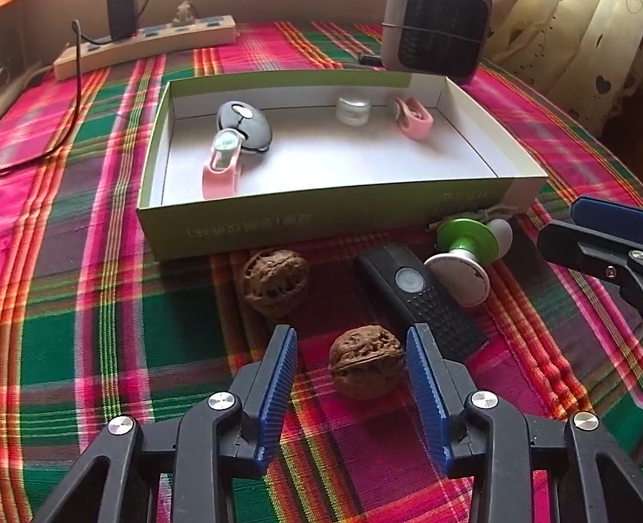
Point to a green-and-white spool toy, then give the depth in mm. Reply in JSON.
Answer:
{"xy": [464, 257], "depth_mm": 141}

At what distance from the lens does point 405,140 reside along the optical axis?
0.252 meters

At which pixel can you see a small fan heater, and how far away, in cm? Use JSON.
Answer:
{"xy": [436, 22], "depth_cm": 28.2}

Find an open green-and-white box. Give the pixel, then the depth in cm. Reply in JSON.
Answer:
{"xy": [294, 217], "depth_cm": 16.1}

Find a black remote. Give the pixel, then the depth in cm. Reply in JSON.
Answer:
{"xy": [421, 299], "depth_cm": 13.9}

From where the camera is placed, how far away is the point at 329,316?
156 mm

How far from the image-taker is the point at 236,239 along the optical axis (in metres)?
0.163

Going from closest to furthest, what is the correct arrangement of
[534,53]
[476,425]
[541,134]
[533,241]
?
[476,425]
[533,241]
[541,134]
[534,53]

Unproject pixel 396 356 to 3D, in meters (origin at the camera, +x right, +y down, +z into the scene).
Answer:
(0.027, 0.035, 0.124)

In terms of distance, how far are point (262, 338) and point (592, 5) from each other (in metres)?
0.885

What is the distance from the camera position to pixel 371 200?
16.6 centimetres

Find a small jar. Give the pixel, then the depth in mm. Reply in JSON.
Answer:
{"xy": [354, 111], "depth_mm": 246}

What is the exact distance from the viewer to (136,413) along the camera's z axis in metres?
0.118

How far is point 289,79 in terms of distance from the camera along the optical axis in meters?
0.243

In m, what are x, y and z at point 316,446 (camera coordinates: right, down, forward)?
(-0.003, 0.071, 0.120)

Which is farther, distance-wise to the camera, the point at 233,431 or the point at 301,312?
the point at 301,312

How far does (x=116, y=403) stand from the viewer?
11.9 centimetres

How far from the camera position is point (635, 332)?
159mm

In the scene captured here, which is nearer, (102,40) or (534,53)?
(102,40)

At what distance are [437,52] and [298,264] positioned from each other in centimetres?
30.6

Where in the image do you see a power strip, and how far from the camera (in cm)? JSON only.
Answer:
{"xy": [148, 45], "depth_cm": 33.4}

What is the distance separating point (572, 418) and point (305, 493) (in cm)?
9.3

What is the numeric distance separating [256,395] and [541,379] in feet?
0.455
